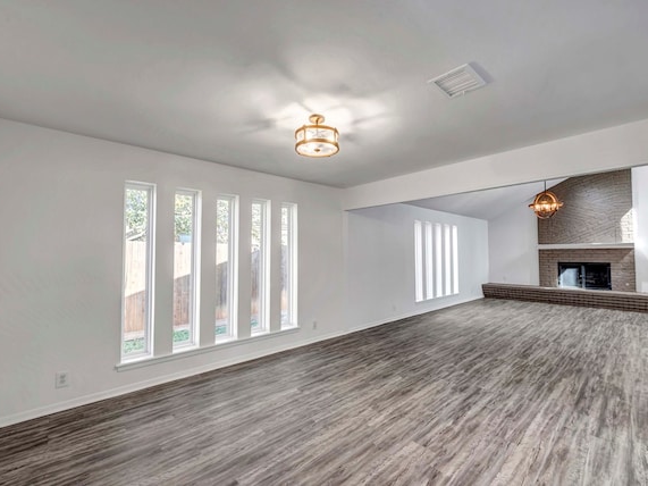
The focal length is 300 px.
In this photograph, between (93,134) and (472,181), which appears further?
(472,181)

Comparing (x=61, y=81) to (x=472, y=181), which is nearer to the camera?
(x=61, y=81)

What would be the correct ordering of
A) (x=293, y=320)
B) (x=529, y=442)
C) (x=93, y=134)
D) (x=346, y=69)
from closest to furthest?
(x=346, y=69)
(x=529, y=442)
(x=93, y=134)
(x=293, y=320)

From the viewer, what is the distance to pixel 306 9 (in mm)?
1463

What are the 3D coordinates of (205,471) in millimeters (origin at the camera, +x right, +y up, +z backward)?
(-807, -1570, -2061)

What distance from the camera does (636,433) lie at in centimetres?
238

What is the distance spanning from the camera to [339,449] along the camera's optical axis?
2281 millimetres

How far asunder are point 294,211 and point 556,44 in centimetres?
377

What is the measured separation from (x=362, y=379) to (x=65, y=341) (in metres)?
3.11

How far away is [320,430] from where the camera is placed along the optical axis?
99.3 inches

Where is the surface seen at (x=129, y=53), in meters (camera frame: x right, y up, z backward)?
(-1.17, 1.14, -1.82)

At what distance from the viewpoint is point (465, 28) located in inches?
62.3

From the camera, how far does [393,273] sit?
6537 millimetres

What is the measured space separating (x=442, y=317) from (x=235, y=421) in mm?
5485

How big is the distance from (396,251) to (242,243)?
3.69m

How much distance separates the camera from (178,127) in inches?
114

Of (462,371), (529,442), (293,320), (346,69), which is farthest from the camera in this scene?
(293,320)

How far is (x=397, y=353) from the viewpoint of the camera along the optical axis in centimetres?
440

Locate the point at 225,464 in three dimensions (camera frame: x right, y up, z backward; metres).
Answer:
(-0.70, -1.58, -2.13)

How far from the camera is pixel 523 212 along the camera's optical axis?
9705 millimetres

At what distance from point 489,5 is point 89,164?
12.1ft

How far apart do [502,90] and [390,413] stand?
2.88m

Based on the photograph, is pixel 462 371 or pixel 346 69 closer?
pixel 346 69
